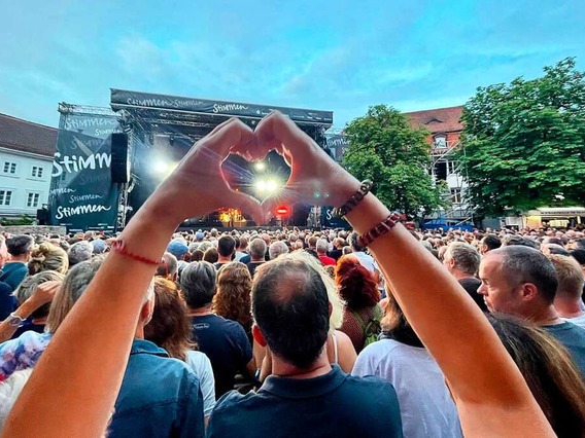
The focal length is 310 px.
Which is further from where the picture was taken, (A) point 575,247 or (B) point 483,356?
(A) point 575,247

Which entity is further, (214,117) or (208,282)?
(214,117)

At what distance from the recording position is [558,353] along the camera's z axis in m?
1.05

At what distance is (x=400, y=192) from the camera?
23587 millimetres

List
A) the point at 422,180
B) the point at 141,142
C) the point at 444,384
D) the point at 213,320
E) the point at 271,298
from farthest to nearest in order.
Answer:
the point at 422,180 → the point at 141,142 → the point at 213,320 → the point at 444,384 → the point at 271,298

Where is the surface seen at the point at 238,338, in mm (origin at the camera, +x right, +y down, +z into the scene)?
(-475, 1055, 2712)

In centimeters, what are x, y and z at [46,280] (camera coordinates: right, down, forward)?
(-205, 51, 258)

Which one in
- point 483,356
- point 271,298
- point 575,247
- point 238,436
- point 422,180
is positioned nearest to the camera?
point 483,356

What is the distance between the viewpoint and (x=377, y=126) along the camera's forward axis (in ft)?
84.2

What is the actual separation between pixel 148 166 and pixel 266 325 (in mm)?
18693

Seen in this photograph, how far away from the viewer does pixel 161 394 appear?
4.35ft

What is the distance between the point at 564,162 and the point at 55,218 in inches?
1197

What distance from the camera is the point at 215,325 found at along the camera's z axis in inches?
107

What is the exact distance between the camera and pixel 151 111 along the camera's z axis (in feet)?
52.6

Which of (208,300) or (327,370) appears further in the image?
(208,300)

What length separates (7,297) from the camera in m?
2.97

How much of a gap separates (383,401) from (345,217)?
33.4 inches

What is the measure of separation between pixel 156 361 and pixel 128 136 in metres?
16.9

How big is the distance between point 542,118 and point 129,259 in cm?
2738

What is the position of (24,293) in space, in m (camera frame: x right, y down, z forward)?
(-2.20, 0.61, 2.54)

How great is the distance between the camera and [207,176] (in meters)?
0.69

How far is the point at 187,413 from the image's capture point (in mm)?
1372

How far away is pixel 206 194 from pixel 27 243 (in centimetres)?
566
